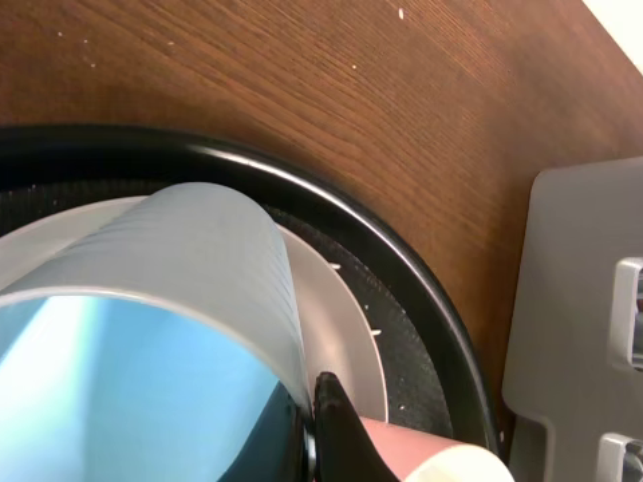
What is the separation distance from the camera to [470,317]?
27.3 cm

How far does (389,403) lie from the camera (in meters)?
0.226

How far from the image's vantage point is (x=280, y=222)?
19.4cm

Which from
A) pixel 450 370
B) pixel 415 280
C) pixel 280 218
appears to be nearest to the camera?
pixel 280 218

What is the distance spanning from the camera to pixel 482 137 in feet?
0.964

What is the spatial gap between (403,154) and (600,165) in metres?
0.136

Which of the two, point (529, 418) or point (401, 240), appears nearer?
point (401, 240)

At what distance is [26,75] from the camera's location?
154 millimetres

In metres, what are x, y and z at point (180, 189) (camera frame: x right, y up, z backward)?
(-0.052, 0.019, -0.159)

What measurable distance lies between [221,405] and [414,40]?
235mm

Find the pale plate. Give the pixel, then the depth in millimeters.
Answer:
(332, 322), 199 millimeters

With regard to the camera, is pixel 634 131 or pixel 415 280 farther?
pixel 634 131

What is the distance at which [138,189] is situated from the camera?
163 mm

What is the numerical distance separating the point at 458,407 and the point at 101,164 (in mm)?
218

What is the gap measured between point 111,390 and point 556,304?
9.80 inches

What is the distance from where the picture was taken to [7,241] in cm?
13.2

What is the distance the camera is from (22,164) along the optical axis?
138mm

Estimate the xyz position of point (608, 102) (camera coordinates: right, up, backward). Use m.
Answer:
(0.257, 0.124, -0.391)

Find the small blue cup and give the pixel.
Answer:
(152, 308)
